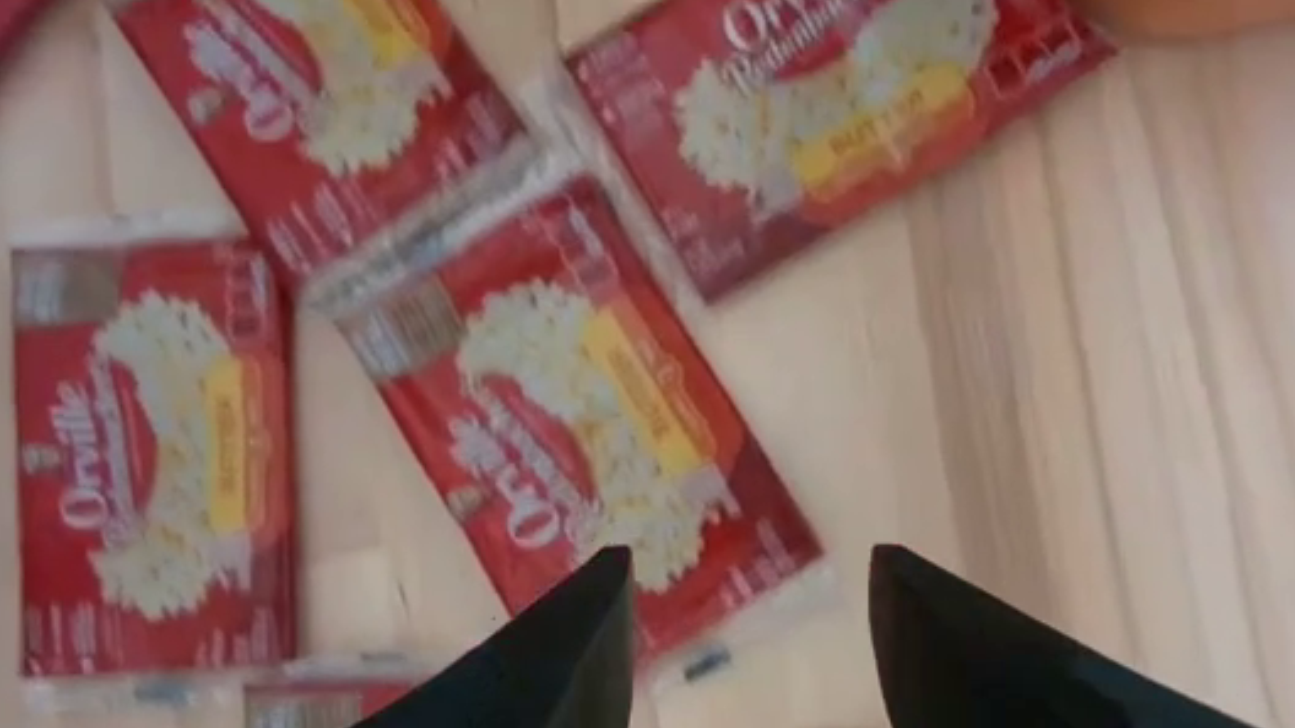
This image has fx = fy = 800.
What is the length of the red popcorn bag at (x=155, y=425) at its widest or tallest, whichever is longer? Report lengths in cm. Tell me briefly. Around 17.7 centimetres long.
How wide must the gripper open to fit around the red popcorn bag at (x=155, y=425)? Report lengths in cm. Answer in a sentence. That'd be about 10.1 centimetres.
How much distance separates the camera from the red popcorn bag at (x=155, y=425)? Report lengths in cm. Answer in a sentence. That's 28.5 centimetres.
